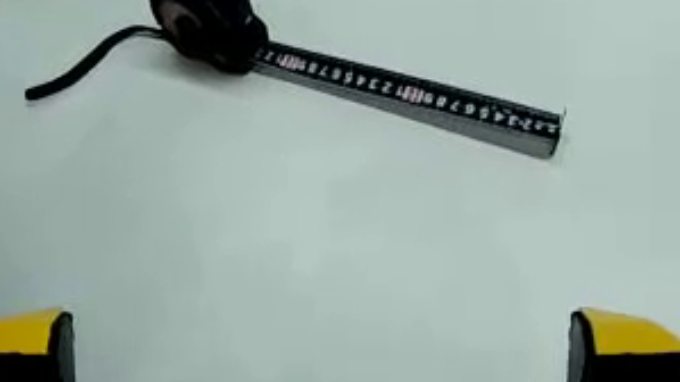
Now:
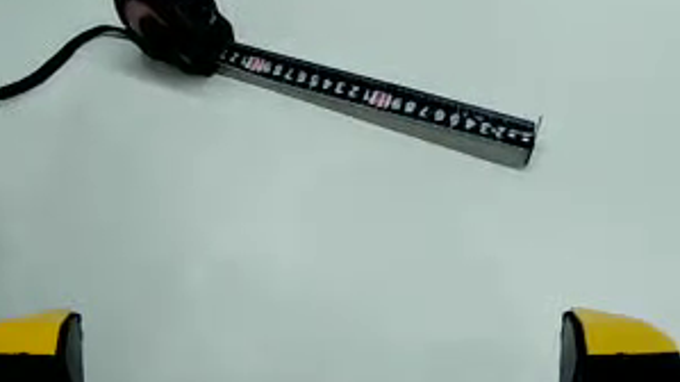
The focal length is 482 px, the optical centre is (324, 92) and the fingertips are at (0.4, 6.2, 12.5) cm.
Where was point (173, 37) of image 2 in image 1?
[209, 37]
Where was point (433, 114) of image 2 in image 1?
[463, 108]
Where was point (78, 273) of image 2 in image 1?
[109, 265]
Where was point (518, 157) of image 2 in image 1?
[545, 148]
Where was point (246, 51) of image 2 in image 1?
[281, 49]
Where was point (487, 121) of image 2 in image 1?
[515, 114]
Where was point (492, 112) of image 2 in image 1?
[519, 105]
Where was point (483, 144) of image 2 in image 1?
[511, 136]
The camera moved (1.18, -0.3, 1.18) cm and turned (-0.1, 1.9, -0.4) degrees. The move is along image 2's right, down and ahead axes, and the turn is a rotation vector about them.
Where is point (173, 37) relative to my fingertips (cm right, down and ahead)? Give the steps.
Same point in image 1: (209, 37)
Lens distortion: too large to triangulate
Depth by eye: about 33.9 cm
Right of the camera: about -11.0 cm
Down from the camera: about -4.1 cm
Offset = (right, down, depth) - fingertips = (-11.0, -4.1, 33.9) - (0.4, 6.2, 12.5) = (-11.4, -10.3, 21.4) cm
Between the fingers? no
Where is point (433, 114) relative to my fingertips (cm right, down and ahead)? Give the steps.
Same point in image 1: (463, 108)
Lens distortion: too large to triangulate
Depth by eye: about 29.7 cm
Right of the camera = (x - centre x) * depth / focal length = (433 - 324) * 29.7 / 482 = 6.7 cm
Down from the camera = (y - centre y) * depth / focal length = (114 - 92) * 29.7 / 482 = 1.4 cm
Offset = (right, down, depth) - fingertips = (6.7, 1.4, 29.7) - (0.4, 6.2, 12.5) = (6.3, -4.8, 17.2) cm
Between the fingers? no
